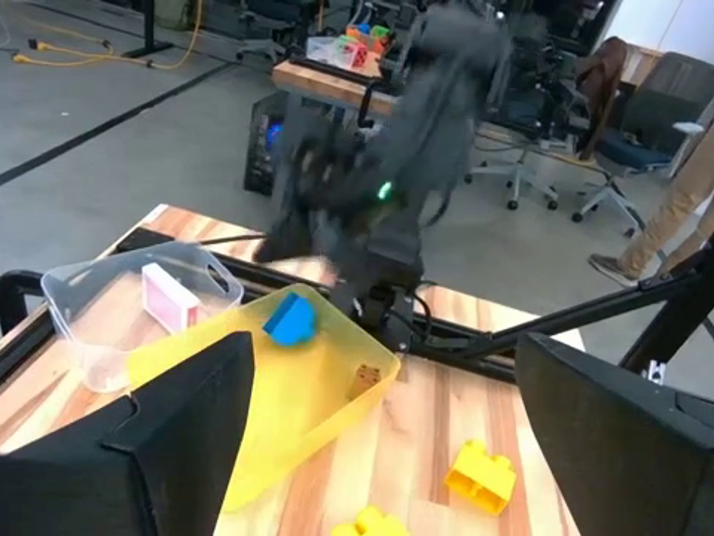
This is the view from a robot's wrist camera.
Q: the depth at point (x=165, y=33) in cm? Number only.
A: 472
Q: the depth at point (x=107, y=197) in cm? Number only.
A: 229
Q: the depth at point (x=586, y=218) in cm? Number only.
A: 350
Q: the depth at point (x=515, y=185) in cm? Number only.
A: 347
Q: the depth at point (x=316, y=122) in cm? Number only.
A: 36
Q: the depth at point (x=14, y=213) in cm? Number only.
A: 203
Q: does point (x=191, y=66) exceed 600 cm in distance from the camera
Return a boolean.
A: False
